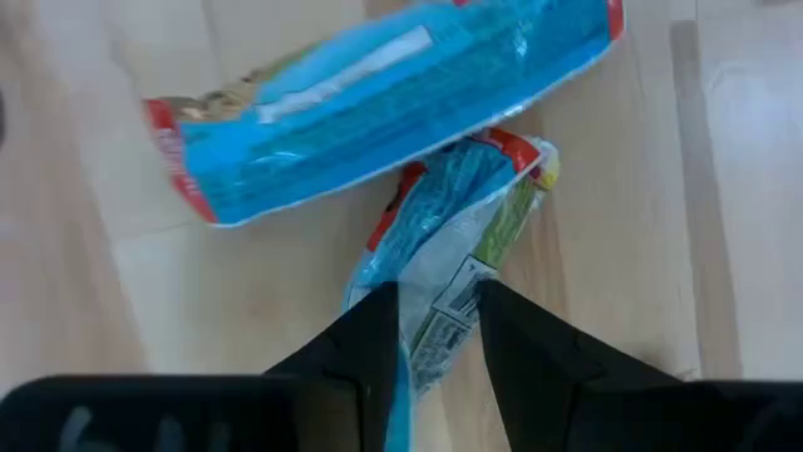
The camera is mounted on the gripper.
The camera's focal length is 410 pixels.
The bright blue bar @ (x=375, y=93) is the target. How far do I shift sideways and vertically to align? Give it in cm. left: 1.7 cm, up: 5.3 cm
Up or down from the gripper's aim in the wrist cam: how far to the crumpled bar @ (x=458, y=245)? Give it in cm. up: 1.7 cm
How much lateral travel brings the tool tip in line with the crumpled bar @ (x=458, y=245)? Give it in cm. right: 0.3 cm
